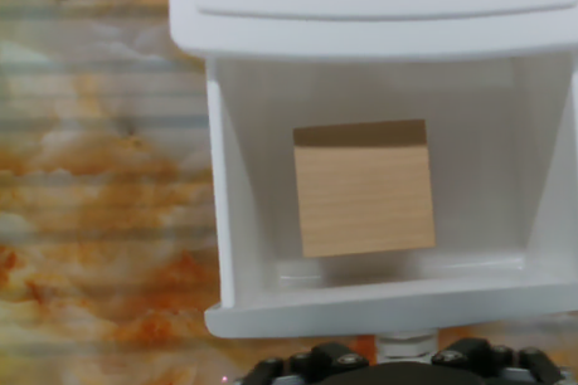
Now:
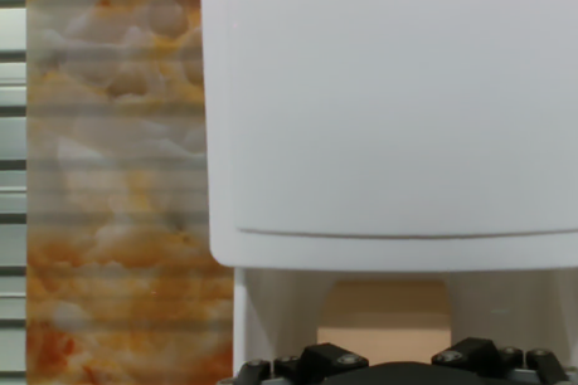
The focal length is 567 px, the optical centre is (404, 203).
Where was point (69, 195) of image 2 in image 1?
[14, 101]
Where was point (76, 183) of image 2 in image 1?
[21, 88]
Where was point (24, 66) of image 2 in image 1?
out of view
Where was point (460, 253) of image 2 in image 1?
[425, 34]
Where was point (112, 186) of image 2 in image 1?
[59, 91]
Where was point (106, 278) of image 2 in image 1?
[52, 187]
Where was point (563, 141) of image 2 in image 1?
out of view
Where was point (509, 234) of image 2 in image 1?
[472, 14]
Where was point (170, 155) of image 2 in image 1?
[121, 58]
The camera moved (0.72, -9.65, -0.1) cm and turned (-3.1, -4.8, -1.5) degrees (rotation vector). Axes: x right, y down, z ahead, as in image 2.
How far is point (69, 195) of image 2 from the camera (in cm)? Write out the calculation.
In image 1: (14, 101)
Lens distortion: small
With the camera's turn undone = (14, 101) rotated by (3.1, 4.8, 1.5) degrees = (79, 66)
Parallax in y = 66 − 195 = -129 px
Pixels from centre = 66 − 203 = -137 px
Depth = (focal length × move down − pixels from centre × move ahead) ÷ parallax = (567 × (-9.65) − (-137) × (-0.1)) ÷ (-129) = (-5471.55 − 13.7) ÷ (-129) = -5485.25 ÷ (-129) = 42.5 cm
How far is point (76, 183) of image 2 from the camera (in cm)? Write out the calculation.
In image 1: (21, 88)
Lens distortion: small
With the camera's turn undone = (21, 88) rotated by (3.1, 4.8, 1.5) degrees = (86, 53)
Parallax in y = 53 − 183 = -130 px
Pixels from centre = 53 − 203 = -150 px
Depth = (focal length × move down − pixels from centre × move ahead) ÷ parallax = (567 × (-9.65) − (-150) × (-0.1)) ÷ (-130) = (-5471.55 − 15) ÷ (-130) = -5486.55 ÷ (-130) = 42.2 cm
